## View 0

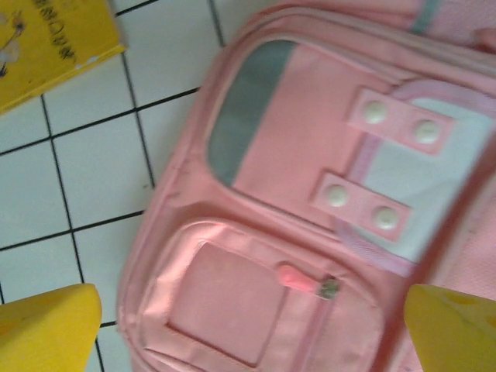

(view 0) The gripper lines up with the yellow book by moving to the left.
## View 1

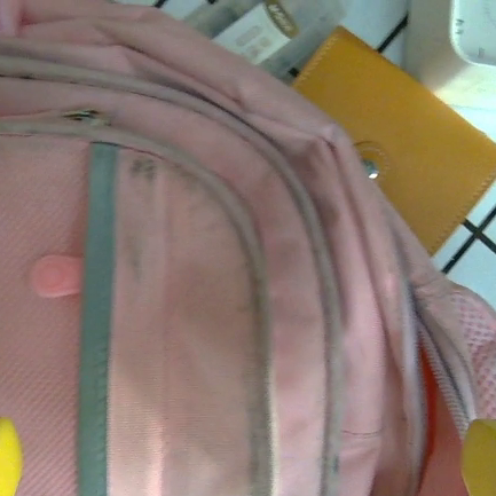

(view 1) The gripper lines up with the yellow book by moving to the right.
